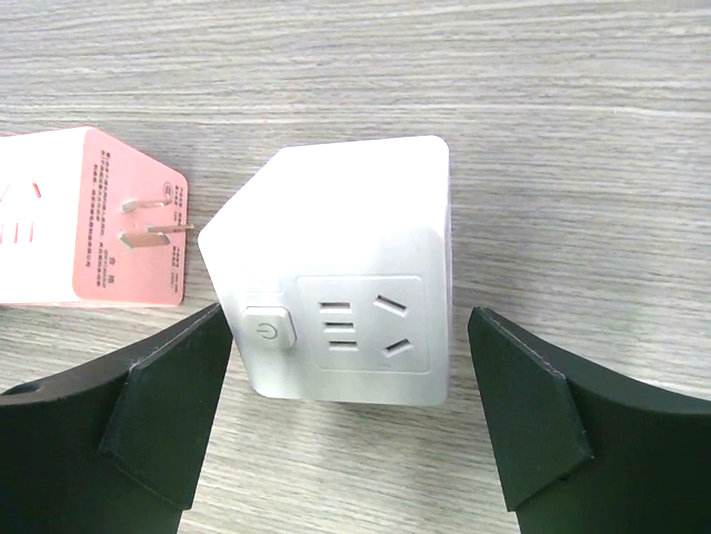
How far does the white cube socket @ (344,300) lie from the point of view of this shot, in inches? 4.1 inches
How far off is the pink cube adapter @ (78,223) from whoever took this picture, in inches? 5.5 inches
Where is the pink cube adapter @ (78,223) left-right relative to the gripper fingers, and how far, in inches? 3.4 inches to the left
